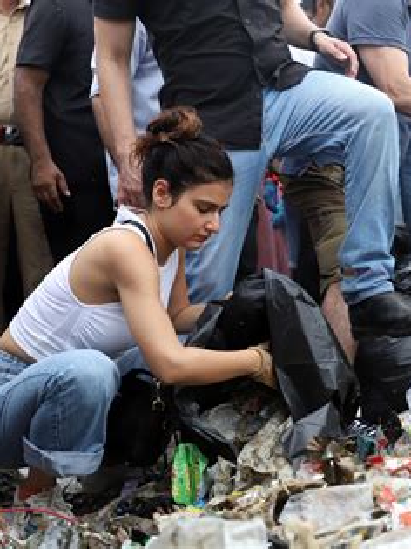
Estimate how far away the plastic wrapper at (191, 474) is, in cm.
342.4
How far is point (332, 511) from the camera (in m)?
3.00
